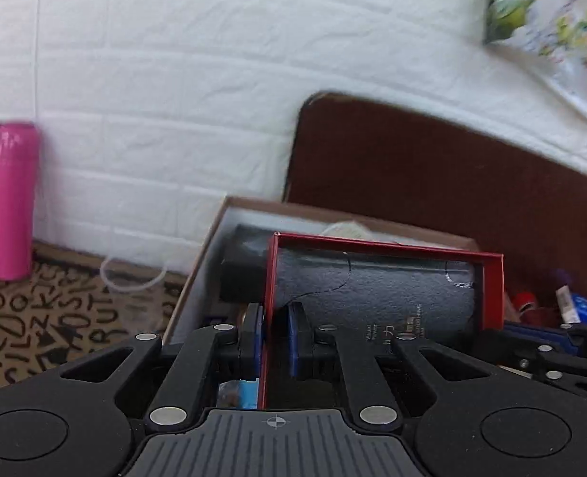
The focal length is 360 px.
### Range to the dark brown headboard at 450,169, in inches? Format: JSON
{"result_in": 14.3}

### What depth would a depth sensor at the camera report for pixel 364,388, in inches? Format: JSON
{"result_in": 2.8}

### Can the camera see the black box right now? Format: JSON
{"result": true}

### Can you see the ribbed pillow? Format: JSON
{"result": false}

